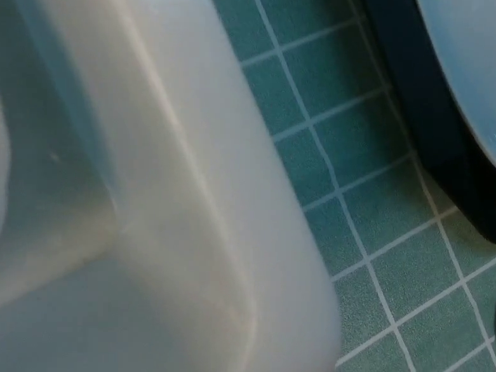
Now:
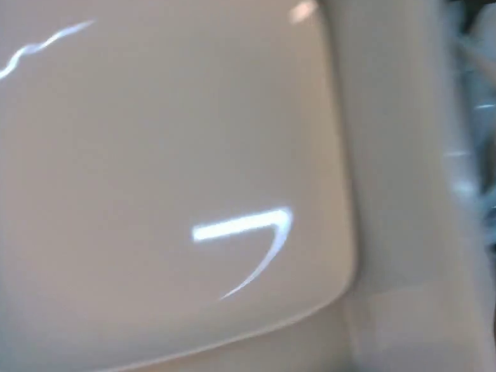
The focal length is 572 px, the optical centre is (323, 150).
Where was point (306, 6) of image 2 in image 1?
out of view
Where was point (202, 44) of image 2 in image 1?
out of view
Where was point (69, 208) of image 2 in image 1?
out of view
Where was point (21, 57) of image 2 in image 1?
out of view
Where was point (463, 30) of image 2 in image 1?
out of view
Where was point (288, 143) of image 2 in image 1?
out of view
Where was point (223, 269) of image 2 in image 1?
out of view
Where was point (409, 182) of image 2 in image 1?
out of view
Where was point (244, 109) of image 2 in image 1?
out of view
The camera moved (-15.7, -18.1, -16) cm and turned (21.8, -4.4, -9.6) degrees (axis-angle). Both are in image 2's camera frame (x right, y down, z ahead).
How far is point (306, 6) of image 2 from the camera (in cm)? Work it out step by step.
Same point in image 1: out of view, so can't triangulate
Depth ≈ 40.7 cm
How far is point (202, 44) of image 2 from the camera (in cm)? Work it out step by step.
Same point in image 1: out of view, so can't triangulate
Depth ≈ 38.8 cm
